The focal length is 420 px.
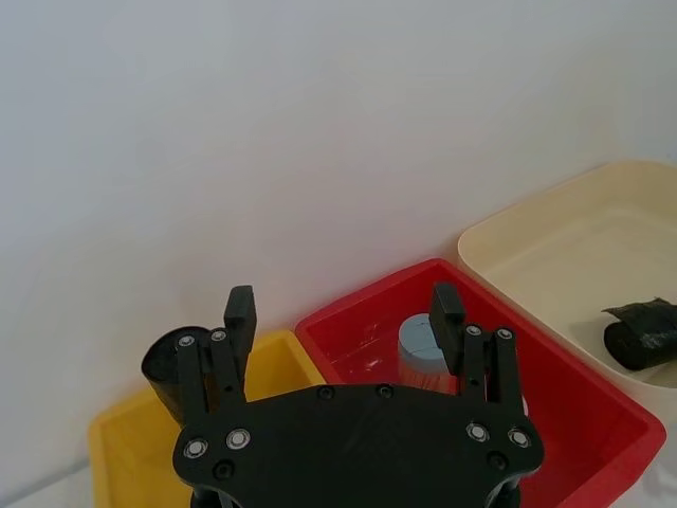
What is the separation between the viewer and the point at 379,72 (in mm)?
346

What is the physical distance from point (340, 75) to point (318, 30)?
0.126 ft

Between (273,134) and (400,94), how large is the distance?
0.126 meters

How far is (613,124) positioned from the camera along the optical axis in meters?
0.571

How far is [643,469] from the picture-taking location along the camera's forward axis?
0.936 ft

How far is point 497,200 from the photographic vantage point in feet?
1.721

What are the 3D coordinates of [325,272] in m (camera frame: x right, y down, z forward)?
(-0.012, 0.017, 0.420)

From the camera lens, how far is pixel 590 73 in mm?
493

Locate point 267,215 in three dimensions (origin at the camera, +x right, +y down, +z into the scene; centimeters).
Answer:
(-5.9, -3.4, 35.2)

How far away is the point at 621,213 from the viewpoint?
61.6 cm

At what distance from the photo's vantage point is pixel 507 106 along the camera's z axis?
0.449 m

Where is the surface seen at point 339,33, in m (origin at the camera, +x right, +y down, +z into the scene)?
(0.001, -0.167, 0.310)

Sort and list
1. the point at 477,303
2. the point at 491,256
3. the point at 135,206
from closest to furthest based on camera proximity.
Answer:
the point at 135,206 < the point at 477,303 < the point at 491,256

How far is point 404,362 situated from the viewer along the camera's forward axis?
0.356 metres

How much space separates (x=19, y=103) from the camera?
0.748 ft

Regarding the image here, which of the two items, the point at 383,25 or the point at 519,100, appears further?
the point at 519,100

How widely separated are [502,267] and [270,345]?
0.332m

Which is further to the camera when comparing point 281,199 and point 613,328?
point 613,328

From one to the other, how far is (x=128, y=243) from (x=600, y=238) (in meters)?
0.609

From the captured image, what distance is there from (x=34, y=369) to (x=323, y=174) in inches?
10.87

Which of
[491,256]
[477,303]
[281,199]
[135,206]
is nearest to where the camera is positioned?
[135,206]

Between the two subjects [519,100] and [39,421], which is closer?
[39,421]

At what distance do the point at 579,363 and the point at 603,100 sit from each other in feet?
1.227
